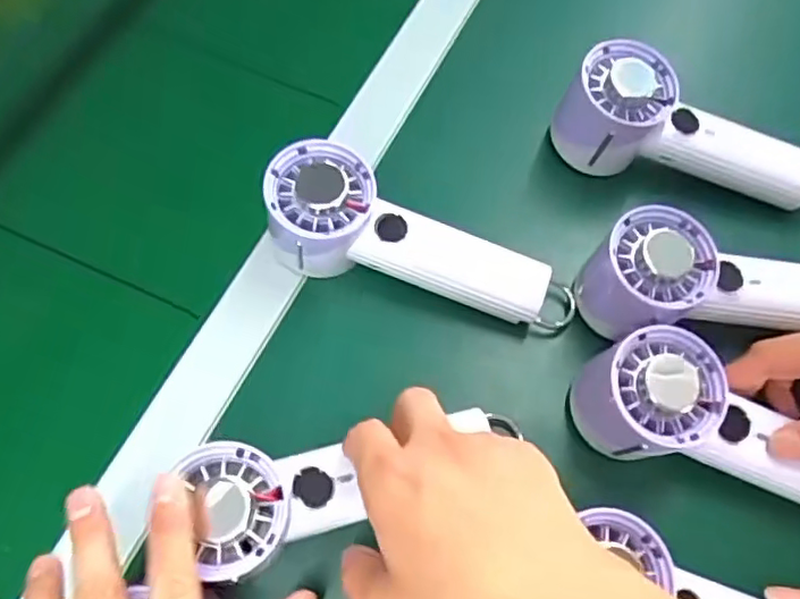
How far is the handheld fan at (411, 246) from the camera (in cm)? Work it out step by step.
Edge pixels: (269, 162), (560, 332)
Real span ≈ 21.3 cm
Span in pixels = sqrt((560 - 269)^2 + (332 - 162)^2) = 337 px
Focal length ≈ 660 px
Depth = focal length * real span / span in pixels = 660 * 21.3 / 337 = 41.7 cm
